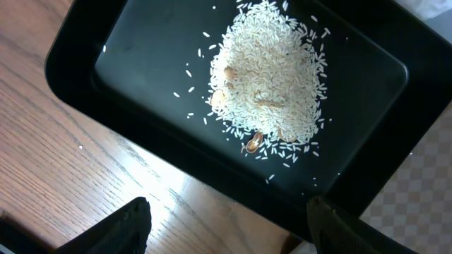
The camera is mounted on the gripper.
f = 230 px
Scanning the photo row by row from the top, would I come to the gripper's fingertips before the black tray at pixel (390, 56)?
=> No.
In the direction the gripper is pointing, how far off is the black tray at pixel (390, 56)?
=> 5.5in or so.
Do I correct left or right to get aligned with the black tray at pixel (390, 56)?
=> For the black tray at pixel (390, 56), it's right.
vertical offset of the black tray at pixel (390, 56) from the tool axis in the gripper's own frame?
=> It's 1.6in up in the gripper's frame.
